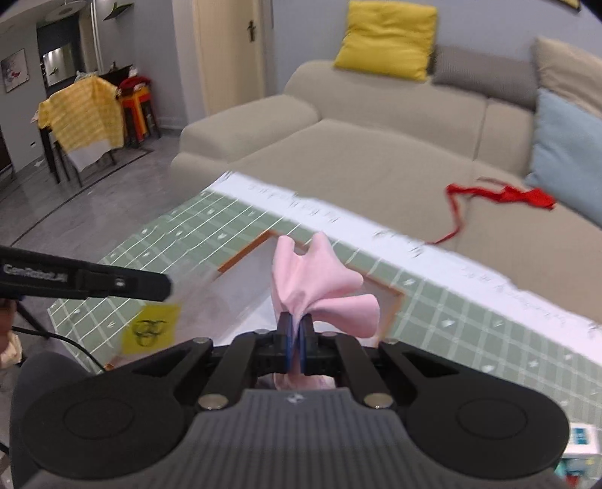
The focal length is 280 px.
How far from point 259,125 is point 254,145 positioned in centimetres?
11.0

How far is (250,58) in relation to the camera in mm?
2298

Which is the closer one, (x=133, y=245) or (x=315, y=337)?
(x=315, y=337)

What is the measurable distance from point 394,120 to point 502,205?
0.600 metres

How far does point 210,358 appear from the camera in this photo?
8.9 centimetres

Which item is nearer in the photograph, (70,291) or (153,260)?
(70,291)

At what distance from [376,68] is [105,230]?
1605 mm

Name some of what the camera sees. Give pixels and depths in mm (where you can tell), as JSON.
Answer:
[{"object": "bag", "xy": [195, 296]}, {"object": "green checked tablecloth", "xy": [470, 319], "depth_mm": 396}, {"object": "pink cloth", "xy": [320, 281], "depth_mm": 151}, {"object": "yellow biohazard label", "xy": [150, 327]}, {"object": "orange-rimmed tray", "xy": [393, 300], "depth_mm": 317}]

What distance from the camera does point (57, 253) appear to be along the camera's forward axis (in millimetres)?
1214

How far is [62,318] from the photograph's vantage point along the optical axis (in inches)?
15.89

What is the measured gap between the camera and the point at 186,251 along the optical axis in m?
0.534

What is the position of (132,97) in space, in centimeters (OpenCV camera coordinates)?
(-142.8, -136.0, 187.7)

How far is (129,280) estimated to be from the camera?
15.3 cm

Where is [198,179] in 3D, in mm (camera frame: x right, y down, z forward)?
(-327, -247, 880)

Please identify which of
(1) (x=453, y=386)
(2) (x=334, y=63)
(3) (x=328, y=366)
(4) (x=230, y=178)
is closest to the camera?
(1) (x=453, y=386)

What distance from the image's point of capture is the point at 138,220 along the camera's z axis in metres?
1.386

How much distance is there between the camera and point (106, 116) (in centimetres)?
165.9

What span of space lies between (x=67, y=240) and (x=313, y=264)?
1799 millimetres
